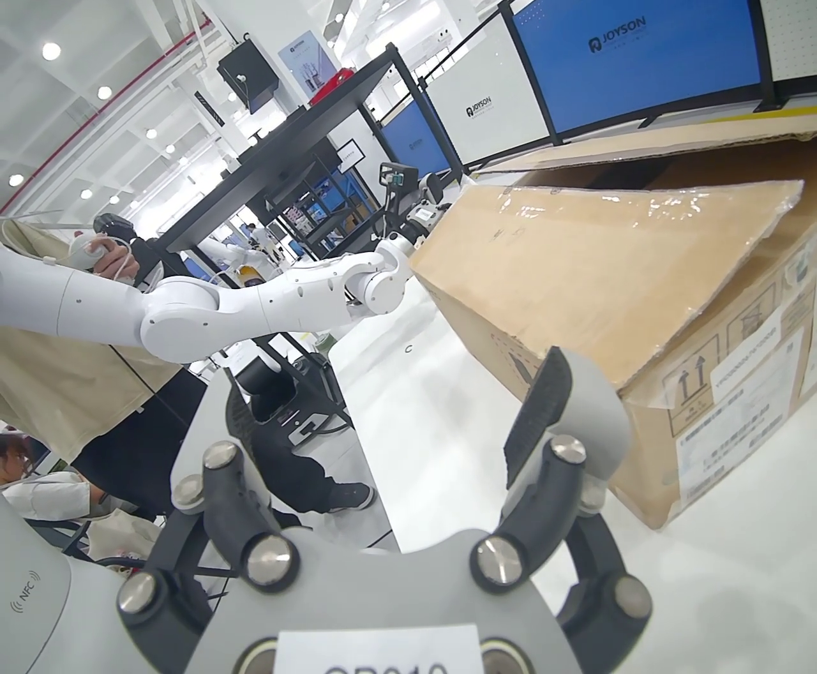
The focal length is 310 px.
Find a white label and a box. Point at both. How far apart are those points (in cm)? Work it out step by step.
White label: pixel (424, 649), depth ≈ 4.8 cm
Box: pixel (685, 288), depth ≈ 12.6 cm
Offset across the image ≈ 13.9 cm
Depth offset = 12.6 - 4.8 = 7.8 cm
Total distance = √(offset across the image² + depth offset²) = √(13.9² + 7.8²) = 15.9 cm
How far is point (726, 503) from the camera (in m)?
0.19
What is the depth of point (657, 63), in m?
1.66
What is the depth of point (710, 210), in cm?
13.1
